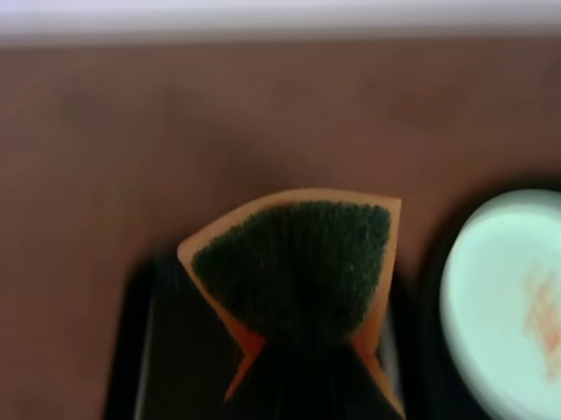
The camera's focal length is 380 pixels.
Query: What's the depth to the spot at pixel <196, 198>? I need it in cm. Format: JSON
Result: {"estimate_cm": 32.9}
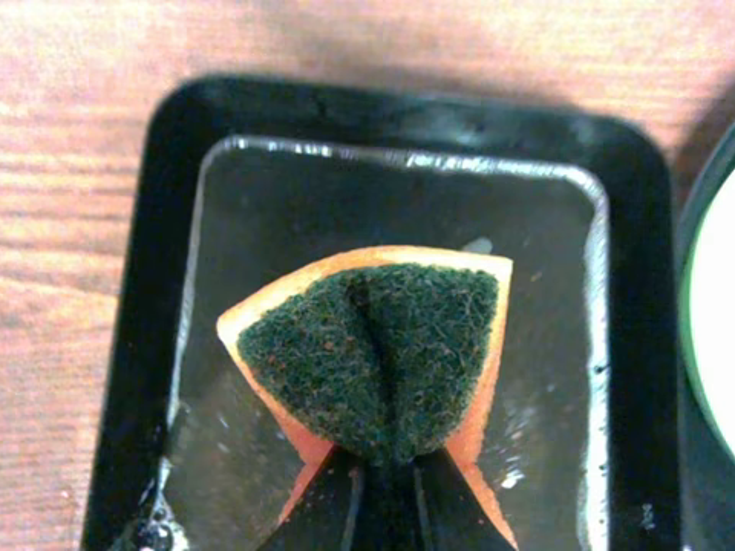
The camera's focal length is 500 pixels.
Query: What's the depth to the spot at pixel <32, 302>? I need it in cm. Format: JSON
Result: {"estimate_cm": 19.7}
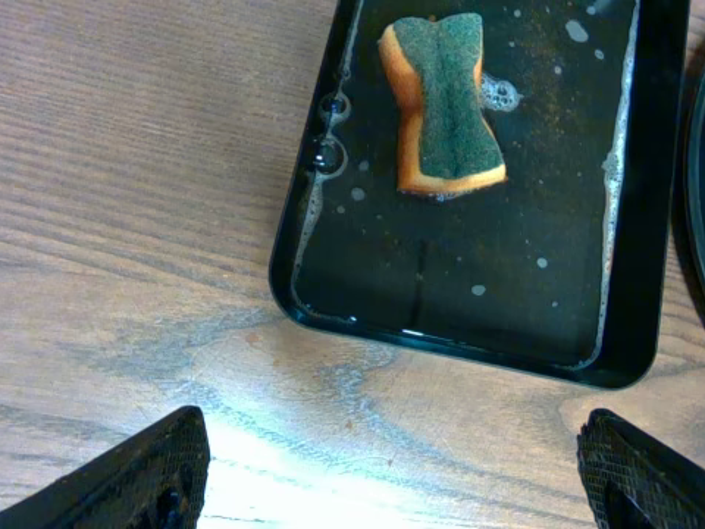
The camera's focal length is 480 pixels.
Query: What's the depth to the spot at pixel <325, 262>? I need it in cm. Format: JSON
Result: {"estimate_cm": 24.6}
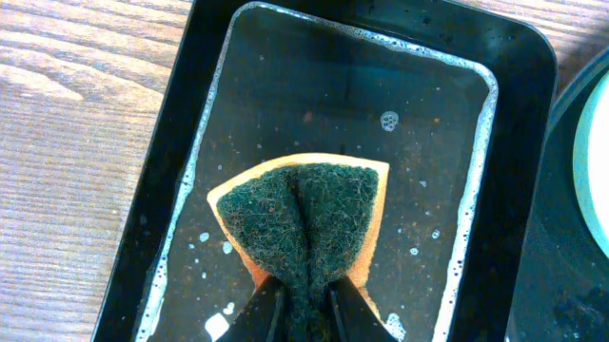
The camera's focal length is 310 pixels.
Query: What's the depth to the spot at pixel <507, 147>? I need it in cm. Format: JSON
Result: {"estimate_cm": 17.9}
